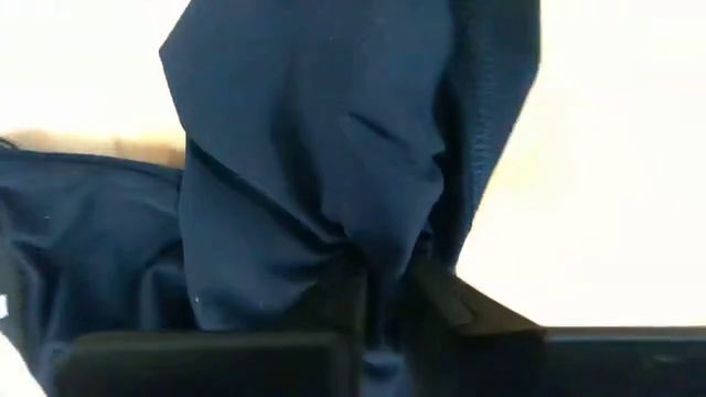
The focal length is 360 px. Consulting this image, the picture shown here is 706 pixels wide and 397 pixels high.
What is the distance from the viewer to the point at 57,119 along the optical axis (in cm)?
12.3

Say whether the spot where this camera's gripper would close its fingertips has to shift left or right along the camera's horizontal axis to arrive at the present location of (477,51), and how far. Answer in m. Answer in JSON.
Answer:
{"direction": "right", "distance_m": 0.024}

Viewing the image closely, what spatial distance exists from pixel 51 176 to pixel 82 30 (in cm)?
5.1

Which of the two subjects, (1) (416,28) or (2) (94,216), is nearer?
(1) (416,28)

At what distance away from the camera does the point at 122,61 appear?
111 mm

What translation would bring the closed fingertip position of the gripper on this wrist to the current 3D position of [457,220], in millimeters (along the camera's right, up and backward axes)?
(22, 12, -2)

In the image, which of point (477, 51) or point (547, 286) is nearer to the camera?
point (477, 51)

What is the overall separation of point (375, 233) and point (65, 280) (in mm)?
119

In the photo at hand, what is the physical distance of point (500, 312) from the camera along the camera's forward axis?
6.2 cm

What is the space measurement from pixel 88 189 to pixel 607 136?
0.550ft

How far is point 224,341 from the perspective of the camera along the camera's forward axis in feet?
0.117

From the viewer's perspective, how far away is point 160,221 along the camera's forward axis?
0.420 feet

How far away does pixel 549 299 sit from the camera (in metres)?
0.133

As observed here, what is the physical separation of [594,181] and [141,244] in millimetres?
155

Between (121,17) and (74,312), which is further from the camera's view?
(74,312)

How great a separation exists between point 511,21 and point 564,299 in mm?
99

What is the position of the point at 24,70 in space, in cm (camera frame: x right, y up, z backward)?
(-10.6, 4.2, -11.6)

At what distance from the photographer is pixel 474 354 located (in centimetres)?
4.8

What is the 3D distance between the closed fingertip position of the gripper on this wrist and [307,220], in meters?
0.028

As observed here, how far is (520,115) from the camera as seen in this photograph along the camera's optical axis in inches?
4.12

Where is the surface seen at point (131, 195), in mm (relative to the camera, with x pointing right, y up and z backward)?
(-76, 1, -124)

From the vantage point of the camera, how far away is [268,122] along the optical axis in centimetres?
11.3

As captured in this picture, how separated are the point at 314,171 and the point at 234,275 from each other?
4.5cm

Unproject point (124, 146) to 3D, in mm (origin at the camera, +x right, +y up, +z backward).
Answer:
(-80, 19, -125)

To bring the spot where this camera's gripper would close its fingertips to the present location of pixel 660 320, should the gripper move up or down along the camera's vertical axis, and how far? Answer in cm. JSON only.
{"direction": "down", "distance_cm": 2.6}
